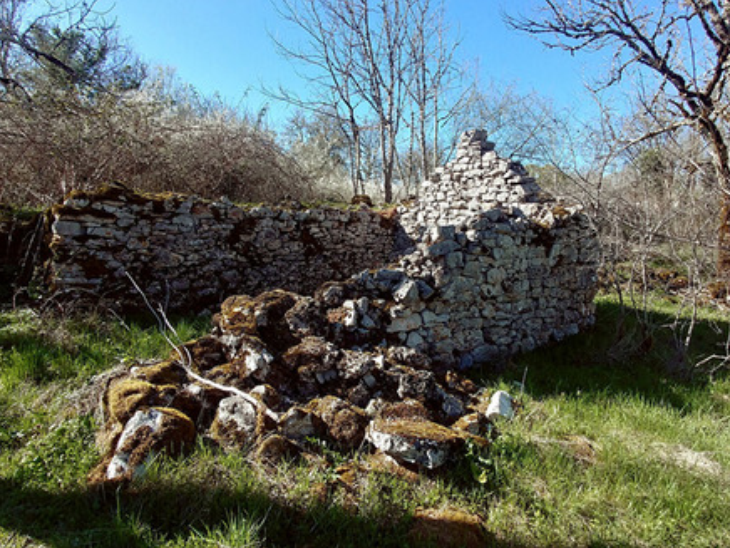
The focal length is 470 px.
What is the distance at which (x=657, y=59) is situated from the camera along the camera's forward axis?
325 inches

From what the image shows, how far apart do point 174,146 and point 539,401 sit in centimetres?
894

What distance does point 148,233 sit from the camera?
625cm

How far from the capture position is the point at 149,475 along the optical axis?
2.74 m

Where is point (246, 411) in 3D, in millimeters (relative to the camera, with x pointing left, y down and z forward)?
(783, 923, 3295)

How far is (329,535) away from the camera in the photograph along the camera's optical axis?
8.37 ft

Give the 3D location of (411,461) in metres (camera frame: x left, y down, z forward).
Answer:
(-0.31, 1.20, 3.06)

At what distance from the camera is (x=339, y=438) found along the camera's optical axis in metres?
3.26

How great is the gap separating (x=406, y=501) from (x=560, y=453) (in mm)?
1254

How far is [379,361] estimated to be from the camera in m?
4.08

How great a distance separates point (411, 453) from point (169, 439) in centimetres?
147

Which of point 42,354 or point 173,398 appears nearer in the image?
point 173,398

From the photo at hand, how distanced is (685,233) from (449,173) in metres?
4.39

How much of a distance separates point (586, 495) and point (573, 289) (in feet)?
14.0

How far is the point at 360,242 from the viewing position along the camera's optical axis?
28.5ft

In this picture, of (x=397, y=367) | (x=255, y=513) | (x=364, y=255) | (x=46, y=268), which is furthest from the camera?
(x=364, y=255)

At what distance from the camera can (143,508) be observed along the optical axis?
260 cm

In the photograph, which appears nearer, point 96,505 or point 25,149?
point 96,505

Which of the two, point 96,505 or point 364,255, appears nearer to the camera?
point 96,505

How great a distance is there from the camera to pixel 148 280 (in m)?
6.26

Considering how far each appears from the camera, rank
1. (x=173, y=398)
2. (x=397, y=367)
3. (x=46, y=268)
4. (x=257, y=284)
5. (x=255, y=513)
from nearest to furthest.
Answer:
(x=255, y=513) < (x=173, y=398) < (x=397, y=367) < (x=46, y=268) < (x=257, y=284)

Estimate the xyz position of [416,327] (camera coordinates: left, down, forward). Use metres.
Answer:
(-0.55, 0.56, 4.98)

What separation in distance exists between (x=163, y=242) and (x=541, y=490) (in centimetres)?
534
